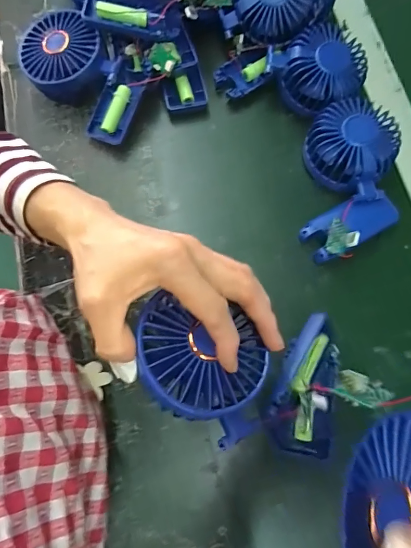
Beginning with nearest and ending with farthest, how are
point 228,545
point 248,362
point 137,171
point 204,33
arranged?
point 248,362 → point 228,545 → point 137,171 → point 204,33

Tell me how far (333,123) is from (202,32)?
7.82 inches

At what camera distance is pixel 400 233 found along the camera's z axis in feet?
1.20

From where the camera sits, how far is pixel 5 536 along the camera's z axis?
166 millimetres

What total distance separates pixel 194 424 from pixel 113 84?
0.34 meters

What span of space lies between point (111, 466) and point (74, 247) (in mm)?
198

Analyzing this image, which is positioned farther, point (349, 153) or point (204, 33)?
point (204, 33)

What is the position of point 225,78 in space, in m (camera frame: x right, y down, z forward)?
(0.022, -0.215, 0.408)

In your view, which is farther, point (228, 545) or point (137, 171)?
point (137, 171)

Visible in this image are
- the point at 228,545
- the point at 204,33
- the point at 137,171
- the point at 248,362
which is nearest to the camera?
the point at 248,362

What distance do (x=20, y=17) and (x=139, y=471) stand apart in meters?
0.51

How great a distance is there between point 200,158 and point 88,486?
1.021 feet

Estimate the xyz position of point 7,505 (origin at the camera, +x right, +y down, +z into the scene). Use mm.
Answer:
(-94, 110, 175)

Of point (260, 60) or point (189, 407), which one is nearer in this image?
point (189, 407)

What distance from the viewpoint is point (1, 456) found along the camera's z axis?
0.588ft

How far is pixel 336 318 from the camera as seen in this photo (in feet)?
1.14

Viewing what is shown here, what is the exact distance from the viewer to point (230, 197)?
379mm

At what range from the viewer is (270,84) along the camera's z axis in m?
0.41

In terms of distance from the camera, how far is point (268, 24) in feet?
1.24

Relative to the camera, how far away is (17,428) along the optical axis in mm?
187

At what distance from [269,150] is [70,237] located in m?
0.25

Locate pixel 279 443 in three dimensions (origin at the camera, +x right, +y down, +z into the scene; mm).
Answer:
(61, 141, 309)

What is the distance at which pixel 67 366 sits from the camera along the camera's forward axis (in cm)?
23.8
